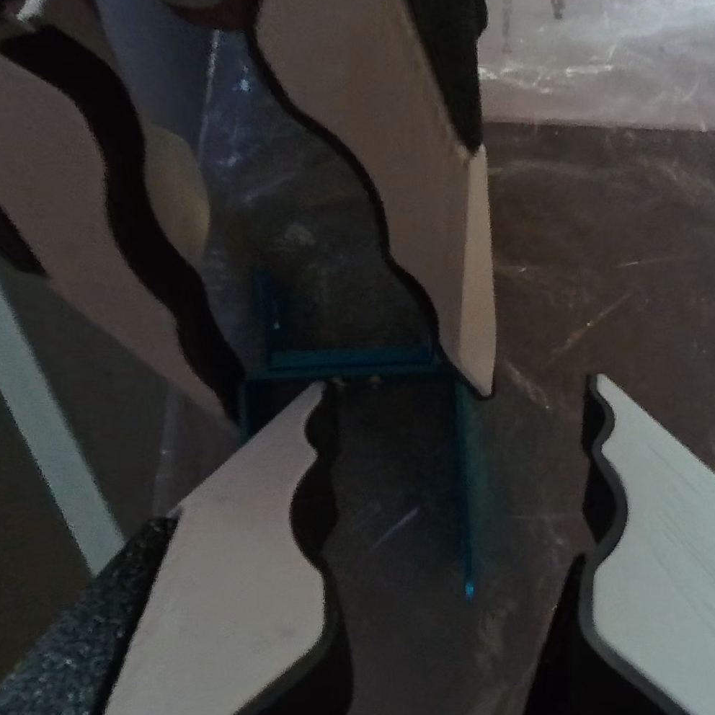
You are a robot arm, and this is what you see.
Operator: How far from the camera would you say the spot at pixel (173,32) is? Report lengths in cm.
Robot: 19.3
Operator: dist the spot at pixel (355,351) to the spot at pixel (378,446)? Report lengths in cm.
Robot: 3.4
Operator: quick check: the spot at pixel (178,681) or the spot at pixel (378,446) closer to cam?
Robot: spot at pixel (178,681)
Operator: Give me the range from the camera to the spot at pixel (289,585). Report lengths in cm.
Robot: 7.8
